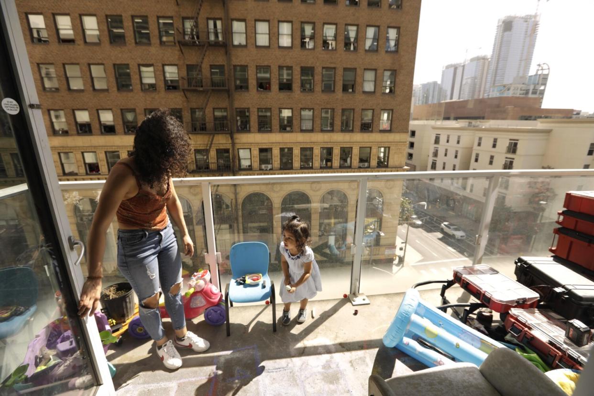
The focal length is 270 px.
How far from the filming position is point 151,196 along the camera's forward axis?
70.8 inches

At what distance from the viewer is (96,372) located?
5.78ft

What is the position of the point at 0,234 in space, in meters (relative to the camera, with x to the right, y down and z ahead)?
(-1.38, 0.17, 1.28)

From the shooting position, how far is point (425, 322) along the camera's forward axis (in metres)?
2.19

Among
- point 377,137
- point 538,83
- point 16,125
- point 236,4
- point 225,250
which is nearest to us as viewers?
point 16,125

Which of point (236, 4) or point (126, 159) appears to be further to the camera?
point (236, 4)

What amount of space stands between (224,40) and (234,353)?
20577mm

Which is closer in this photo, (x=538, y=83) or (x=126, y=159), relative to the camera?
(x=126, y=159)

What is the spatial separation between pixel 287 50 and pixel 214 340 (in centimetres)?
2071

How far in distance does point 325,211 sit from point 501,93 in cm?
5500

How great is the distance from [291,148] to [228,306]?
1934cm

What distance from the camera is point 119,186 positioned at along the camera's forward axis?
5.11 ft

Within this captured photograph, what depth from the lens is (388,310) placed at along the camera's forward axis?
9.16 feet

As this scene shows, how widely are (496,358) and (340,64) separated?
21.9 metres

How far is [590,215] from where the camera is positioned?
256 cm

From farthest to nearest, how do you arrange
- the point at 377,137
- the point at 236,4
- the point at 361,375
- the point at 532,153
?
the point at 532,153 > the point at 377,137 > the point at 236,4 > the point at 361,375

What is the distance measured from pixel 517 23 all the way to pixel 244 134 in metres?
50.6

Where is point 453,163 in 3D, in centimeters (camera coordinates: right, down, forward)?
(2181, -484, 3828)

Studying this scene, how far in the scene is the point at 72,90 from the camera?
1894cm

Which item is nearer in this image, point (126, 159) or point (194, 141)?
point (126, 159)

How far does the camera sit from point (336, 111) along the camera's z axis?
21188 mm

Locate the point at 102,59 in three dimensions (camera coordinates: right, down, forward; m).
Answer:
(-13.22, -9.45, 18.64)

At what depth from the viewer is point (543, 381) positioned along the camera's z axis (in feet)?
3.86
